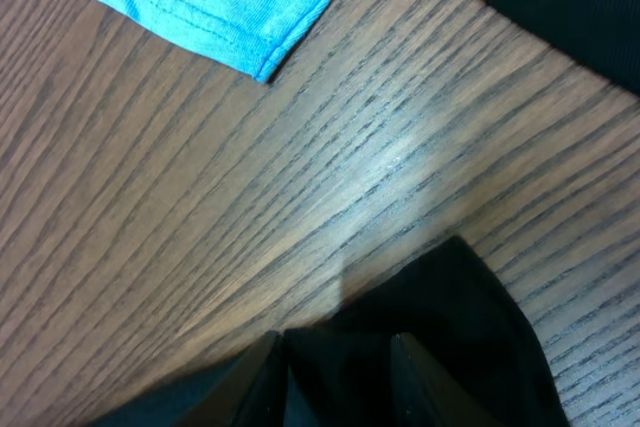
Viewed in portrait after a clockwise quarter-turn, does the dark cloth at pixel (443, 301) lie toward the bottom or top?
Bottom
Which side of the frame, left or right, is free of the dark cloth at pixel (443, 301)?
Left
